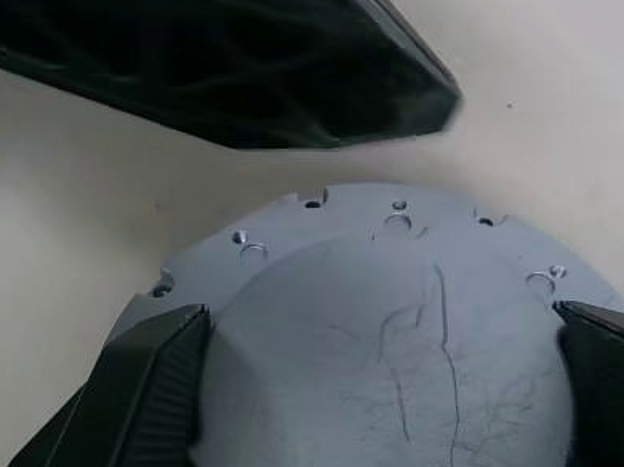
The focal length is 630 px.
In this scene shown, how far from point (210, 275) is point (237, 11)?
0.144ft

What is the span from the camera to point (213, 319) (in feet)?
0.322

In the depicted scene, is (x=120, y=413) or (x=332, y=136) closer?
(x=120, y=413)

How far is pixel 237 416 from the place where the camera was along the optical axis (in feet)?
0.278

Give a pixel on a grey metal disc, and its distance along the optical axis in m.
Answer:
(386, 415), 0.084 m

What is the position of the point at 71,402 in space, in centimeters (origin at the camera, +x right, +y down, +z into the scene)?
(-2.7, 1.9, 6.9)

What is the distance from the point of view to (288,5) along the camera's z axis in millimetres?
76

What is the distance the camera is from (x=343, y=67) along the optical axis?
3.34 inches

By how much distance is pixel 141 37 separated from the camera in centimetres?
8.1

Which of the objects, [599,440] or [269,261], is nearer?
[599,440]

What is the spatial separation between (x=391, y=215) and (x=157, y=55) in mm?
48

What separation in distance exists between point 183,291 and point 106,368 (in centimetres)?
3.1

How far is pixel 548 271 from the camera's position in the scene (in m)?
0.104

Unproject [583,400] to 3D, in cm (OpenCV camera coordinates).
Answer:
(3.8, 2.3, 8.6)

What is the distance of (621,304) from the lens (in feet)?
0.339

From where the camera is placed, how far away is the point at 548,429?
83 mm
